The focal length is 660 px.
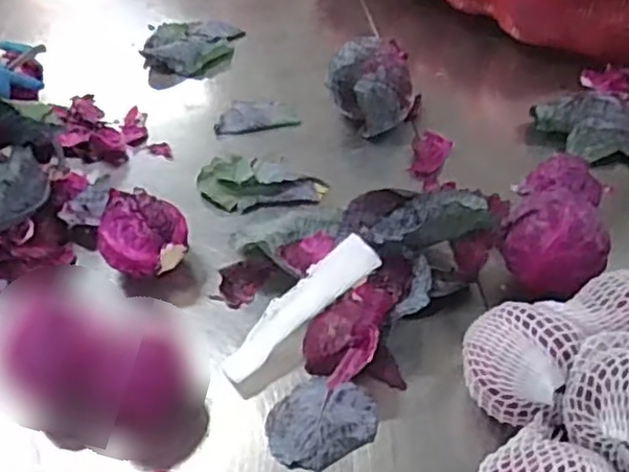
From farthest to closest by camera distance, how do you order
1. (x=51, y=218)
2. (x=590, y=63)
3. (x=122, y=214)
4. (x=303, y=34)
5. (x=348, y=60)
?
1. (x=303, y=34)
2. (x=590, y=63)
3. (x=348, y=60)
4. (x=51, y=218)
5. (x=122, y=214)

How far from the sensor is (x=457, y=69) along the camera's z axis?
1.278 meters

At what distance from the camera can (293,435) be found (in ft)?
2.213

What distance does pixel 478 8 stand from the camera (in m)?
1.240

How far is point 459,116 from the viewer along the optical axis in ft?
4.254

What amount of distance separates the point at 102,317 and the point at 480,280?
0.474m

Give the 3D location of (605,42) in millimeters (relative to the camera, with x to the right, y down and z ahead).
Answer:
(489, -326, 1116)

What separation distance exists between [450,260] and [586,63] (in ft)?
1.750

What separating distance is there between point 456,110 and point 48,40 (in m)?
0.819

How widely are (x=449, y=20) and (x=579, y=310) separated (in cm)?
79.3

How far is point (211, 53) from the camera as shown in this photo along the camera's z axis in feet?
4.080

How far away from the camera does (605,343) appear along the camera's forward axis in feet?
2.042

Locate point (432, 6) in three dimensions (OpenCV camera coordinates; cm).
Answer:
(23.7, -46.2, 133.8)

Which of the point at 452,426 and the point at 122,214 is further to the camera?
the point at 122,214

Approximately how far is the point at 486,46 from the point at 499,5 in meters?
0.078

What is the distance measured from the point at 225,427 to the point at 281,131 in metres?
0.537

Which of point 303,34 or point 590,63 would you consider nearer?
point 590,63

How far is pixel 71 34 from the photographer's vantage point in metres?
1.338

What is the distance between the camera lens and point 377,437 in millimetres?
681

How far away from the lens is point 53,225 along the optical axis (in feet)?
2.964

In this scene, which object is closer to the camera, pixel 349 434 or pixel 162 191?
pixel 349 434

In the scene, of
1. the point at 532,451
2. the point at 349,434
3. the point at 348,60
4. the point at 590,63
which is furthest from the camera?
the point at 590,63

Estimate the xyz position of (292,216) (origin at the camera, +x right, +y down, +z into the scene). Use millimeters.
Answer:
(-31, -26, 905)
